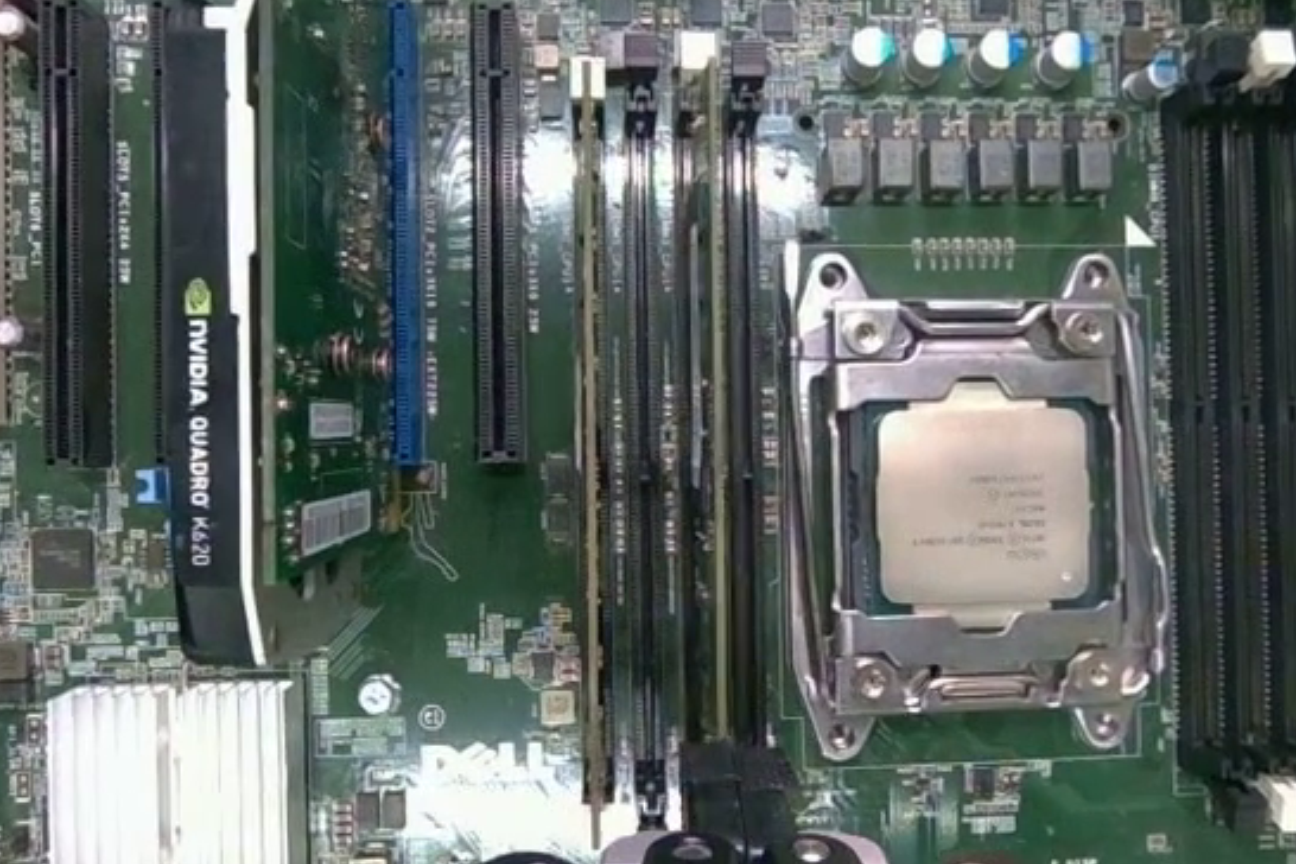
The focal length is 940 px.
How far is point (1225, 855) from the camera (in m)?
0.197
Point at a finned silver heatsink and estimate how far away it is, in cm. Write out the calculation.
Location: (172, 782)
Endpoints: (48, 805), (292, 799)
Apparent size = √((292 - 48)² + (805 - 799)²) = 244 px
True size ≈ 4.4 cm
Depth = focal length × true size / apparent size = 940 × 4.4 / 244 = 17.0 cm
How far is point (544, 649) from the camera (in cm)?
18.9
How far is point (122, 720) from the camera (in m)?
0.175
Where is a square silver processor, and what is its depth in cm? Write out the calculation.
Location: (995, 407)
Endpoints: (783, 504), (1151, 488)
Apparent size = √((1151 - 783)² + (504 - 488)²) = 368 px
True size ≈ 7.6 cm
Depth = focal length × true size / apparent size = 940 × 7.6 / 368 = 19.4 cm
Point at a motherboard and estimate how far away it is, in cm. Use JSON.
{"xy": [547, 319], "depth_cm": 19.0}
